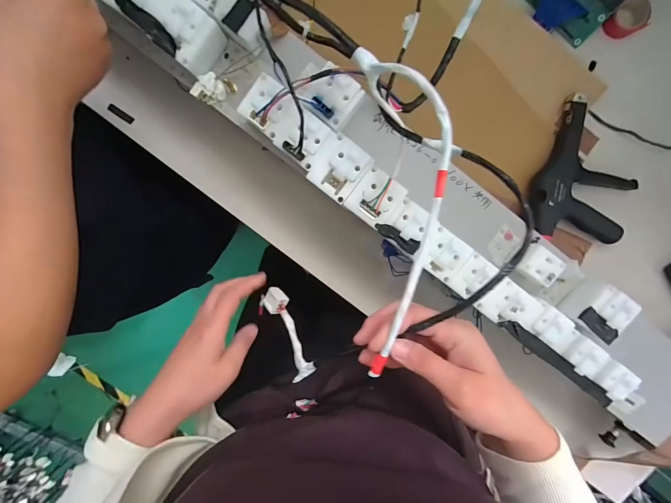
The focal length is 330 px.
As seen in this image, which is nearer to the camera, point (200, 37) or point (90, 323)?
point (200, 37)

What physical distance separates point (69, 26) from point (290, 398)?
1.199ft

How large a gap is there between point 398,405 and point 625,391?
9.12 inches

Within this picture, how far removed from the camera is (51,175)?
10.24 inches

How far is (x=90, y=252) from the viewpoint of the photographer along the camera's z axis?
1.219 ft

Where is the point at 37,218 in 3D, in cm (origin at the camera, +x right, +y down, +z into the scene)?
(-23.1, -2.6, 25.4)

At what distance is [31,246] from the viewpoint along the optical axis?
0.252 m

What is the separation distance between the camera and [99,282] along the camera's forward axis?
0.385 metres

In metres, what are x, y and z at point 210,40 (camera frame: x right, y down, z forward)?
(-0.120, -0.203, 0.314)

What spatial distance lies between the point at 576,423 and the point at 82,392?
1.940 m

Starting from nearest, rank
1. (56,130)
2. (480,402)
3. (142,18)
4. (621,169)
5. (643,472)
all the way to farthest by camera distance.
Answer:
(480,402) → (56,130) → (142,18) → (621,169) → (643,472)

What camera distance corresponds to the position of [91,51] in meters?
0.270

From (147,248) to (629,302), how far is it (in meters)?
0.552

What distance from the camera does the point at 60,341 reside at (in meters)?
0.292

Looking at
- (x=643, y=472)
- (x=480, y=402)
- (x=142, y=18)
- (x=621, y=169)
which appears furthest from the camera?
(x=643, y=472)

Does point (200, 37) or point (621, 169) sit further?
point (621, 169)

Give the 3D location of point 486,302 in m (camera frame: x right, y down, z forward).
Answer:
(0.157, 0.053, 0.341)

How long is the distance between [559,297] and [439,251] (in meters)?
0.167

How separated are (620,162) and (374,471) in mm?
486

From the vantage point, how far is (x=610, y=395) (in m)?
0.340

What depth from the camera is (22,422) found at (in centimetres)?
141.1

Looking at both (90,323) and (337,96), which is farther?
(90,323)

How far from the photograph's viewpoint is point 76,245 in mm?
289
